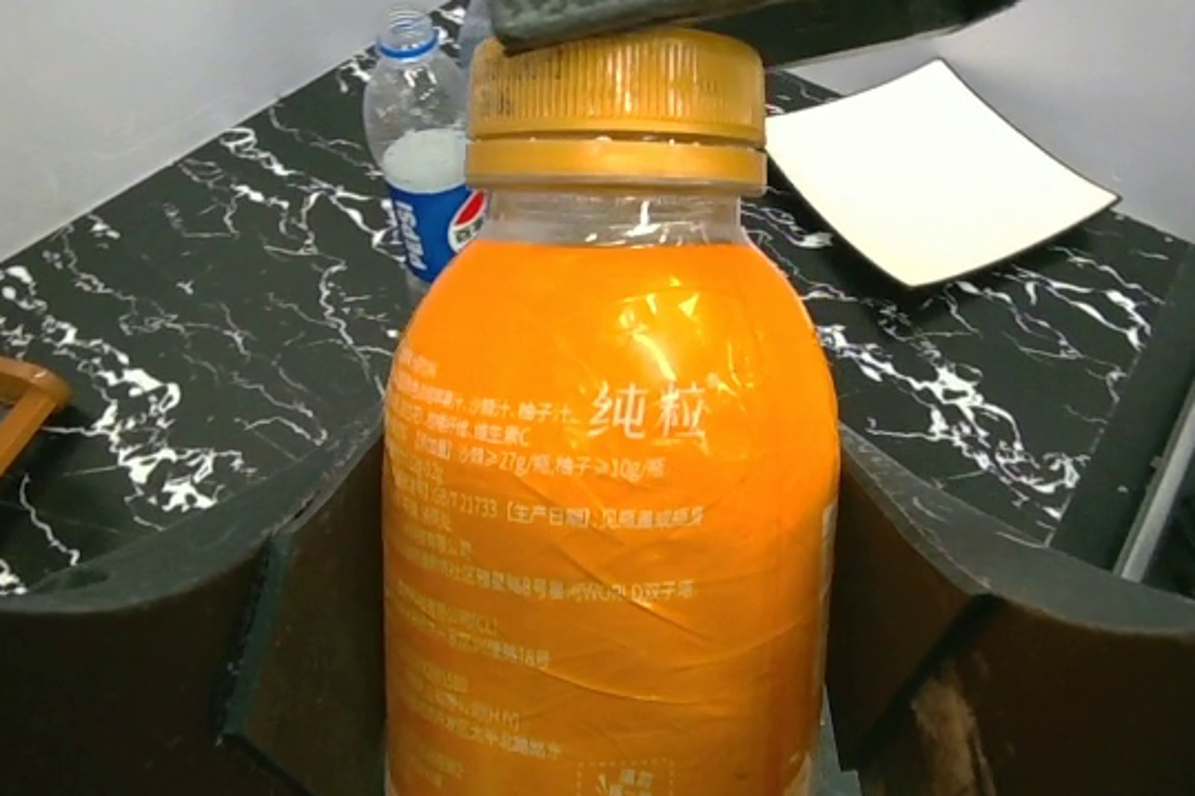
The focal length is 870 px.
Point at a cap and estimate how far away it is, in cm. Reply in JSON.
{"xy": [648, 109], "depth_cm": 9.8}
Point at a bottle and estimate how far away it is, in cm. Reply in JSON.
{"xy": [613, 409], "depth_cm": 9.4}
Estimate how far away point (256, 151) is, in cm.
72.6
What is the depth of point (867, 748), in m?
0.072
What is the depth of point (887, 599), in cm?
7.2
